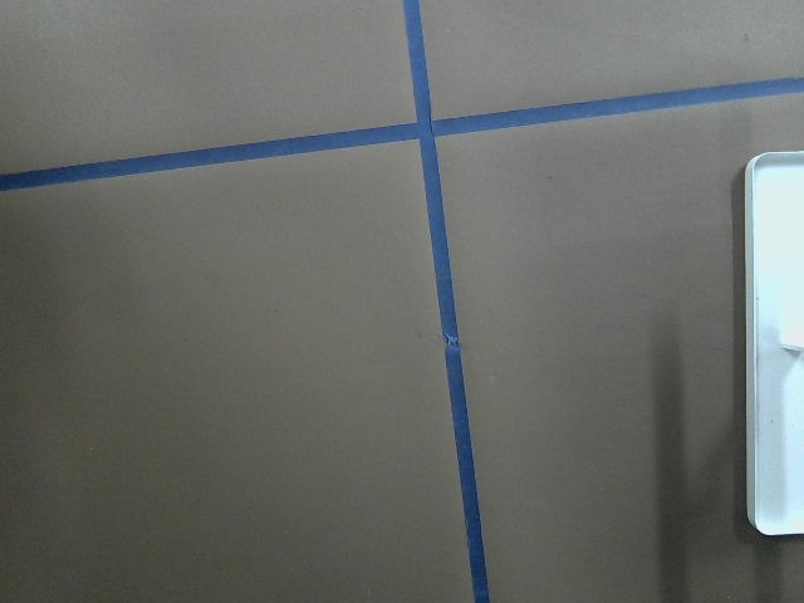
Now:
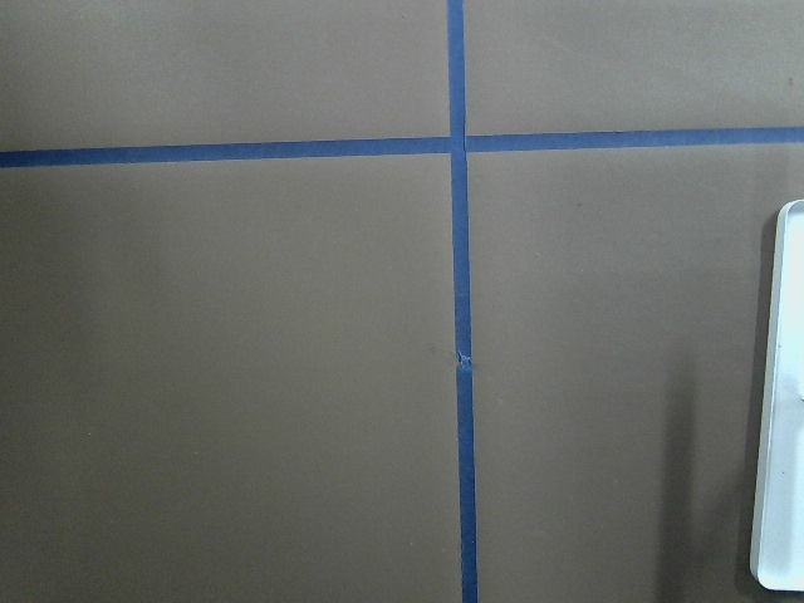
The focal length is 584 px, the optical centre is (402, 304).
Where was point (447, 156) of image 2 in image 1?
[416, 142]
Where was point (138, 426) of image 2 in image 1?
[137, 437]
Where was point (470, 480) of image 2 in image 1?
[468, 458]
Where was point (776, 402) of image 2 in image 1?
[759, 353]
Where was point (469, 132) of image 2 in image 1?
[435, 116]
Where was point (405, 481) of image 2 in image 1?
[405, 465]
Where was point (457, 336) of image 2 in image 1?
[443, 318]
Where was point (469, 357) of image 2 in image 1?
[456, 338]
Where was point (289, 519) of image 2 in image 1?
[295, 513]
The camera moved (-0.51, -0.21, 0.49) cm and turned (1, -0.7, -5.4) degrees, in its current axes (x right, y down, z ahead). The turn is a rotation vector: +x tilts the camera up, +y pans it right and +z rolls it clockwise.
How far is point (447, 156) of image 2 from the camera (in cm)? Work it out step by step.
In image 1: (416, 142)
Lens distortion: small
Corrected for the turn = (416, 142) rotated by (-1, 0.7, 5.4) degrees = (438, 155)
Disparity in x = 438 - 447 = -9 px, too small to triangulate
Depth ≈ 35.9 cm
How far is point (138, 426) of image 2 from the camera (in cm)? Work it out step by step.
In image 1: (137, 437)
Lens distortion: small
Corrected for the turn = (137, 437) rotated by (-1, 0.7, 5.4) degrees = (133, 422)
Disparity in x = 133 - 138 = -5 px, too small to triangulate
Depth ≈ 36.7 cm
